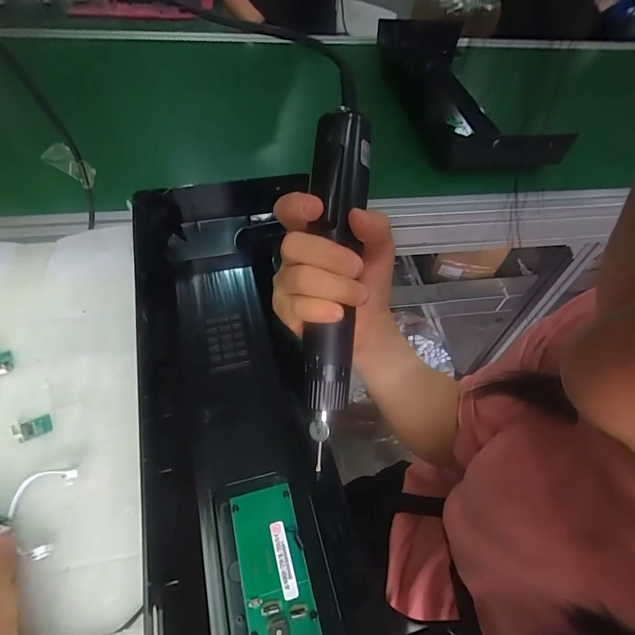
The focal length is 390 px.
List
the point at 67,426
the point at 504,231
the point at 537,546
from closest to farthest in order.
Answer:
the point at 537,546 < the point at 67,426 < the point at 504,231

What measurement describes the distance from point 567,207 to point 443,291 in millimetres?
729

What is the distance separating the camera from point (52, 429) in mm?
335

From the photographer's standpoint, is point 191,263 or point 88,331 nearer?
point 88,331

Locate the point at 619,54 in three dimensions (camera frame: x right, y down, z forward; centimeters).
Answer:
(93.6, -81.4, 120.4)

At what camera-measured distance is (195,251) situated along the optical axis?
0.461 meters

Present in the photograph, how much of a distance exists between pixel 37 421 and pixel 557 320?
0.430 m

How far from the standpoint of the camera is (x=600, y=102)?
1253 mm

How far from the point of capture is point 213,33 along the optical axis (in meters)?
0.914

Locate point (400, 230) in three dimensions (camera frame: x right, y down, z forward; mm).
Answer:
(124, -130, 580)

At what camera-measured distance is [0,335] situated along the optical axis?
38.7cm

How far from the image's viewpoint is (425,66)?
0.919 meters

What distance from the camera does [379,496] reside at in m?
0.492

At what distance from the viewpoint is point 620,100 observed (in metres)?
1.272

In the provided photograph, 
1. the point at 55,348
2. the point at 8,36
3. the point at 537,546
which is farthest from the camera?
the point at 8,36

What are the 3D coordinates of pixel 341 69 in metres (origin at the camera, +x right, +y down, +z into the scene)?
(0.060, -0.612, 0.960)

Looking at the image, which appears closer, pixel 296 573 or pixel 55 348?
pixel 296 573

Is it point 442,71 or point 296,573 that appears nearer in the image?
point 296,573

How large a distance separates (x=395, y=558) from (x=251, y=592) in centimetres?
23.1

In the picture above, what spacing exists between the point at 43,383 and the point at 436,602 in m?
0.424

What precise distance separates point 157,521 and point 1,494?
11.9cm

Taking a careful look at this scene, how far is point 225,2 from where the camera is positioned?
3.362 ft

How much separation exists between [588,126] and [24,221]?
1.583 m
